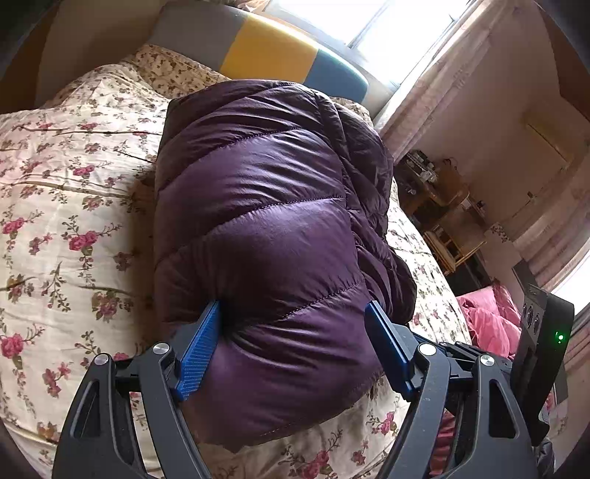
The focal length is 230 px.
The camera sees the point at x=487, y=277 at a depth of 195.4 centimetres.
The camera sees the point at x=276, y=124 at a depth of 15.1 centimetres.
The camera sees the point at x=278, y=199 at a depth of 12.2 centimetres.
